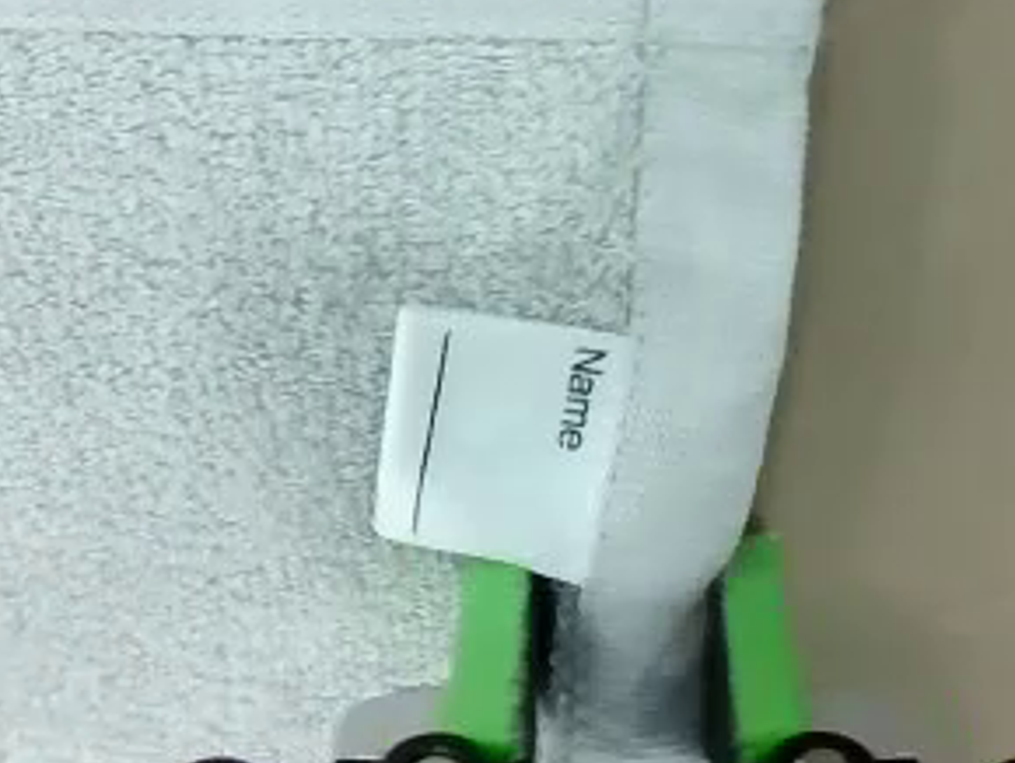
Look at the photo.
Tell me how wide the white label near column 498, row 439 is. Report lengths in centimetres.
2.6 cm

